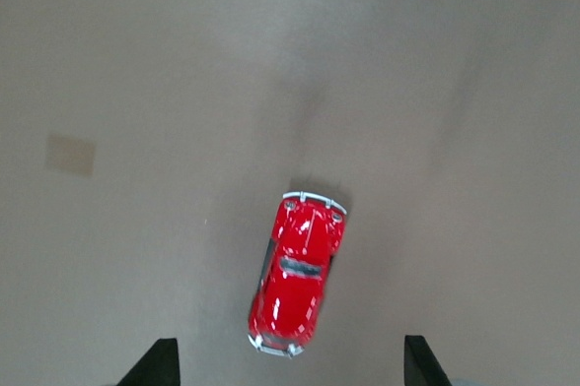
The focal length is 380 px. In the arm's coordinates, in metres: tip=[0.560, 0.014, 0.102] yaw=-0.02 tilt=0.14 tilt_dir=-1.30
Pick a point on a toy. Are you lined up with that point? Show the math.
Toy: at (298, 276)
Where the gripper would land: (296, 272)
Error right in the image ≈ 0.001 m
Error up in the image ≈ -0.003 m
Image right, in the arm's axes = (cos(yaw), sin(yaw)) = (cos(-0.02), sin(-0.02)) = (1.000, -0.020)
Image up, in the arm's axes = (-sin(yaw), cos(yaw)) = (0.020, 1.000)
Move = error right · image right + error up · image up = 0.001 · (1.000, -0.020) + (-0.003) · (0.020, 1.000) = (0.001, -0.003) m
Target = tip + move = (0.560, 0.014) + (0.001, -0.003) = (0.561, 0.011) m
Distance to move = √(0.001² + (-0.003)²) = 0.003 m
Lined up (within 0.02 m)? 0.003 < 0.02, so yes
